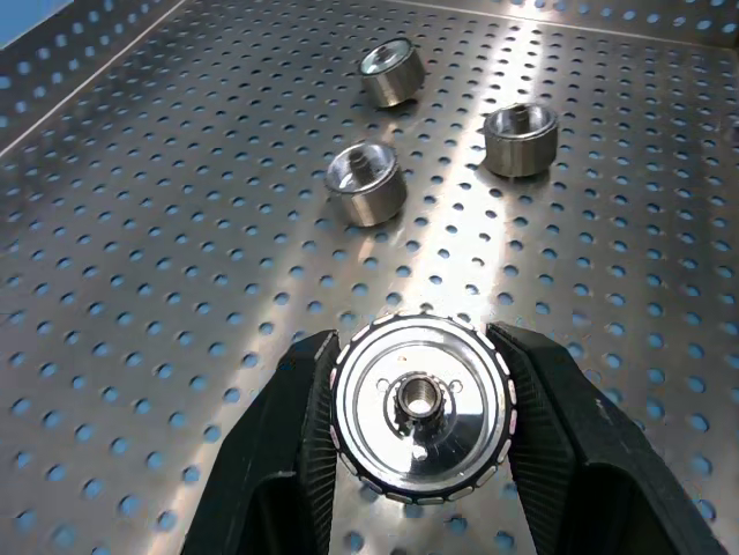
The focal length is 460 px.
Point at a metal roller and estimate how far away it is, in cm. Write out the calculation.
Pixel: (390, 69)
Edge pixels: (364, 87), (420, 59)
Apparent span = sqrt((420 - 364)^2 + (87 - 59)^2) = 63 px
Actual span: about 3.9 cm
Depth = focal length * actual span / apparent span = 460 * 3.9 / 63 = 28.5 cm
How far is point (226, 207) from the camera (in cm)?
26.6
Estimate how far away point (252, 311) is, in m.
0.225
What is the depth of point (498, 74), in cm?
32.4
